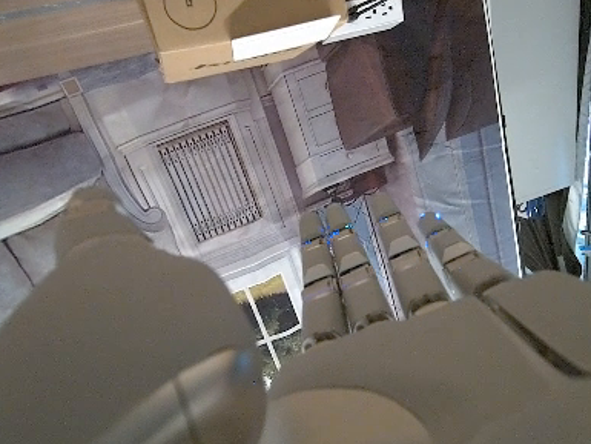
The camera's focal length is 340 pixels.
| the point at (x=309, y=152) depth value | 69.9 cm |
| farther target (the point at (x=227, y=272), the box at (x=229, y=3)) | the point at (x=227, y=272) |
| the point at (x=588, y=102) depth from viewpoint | 143.5 cm |
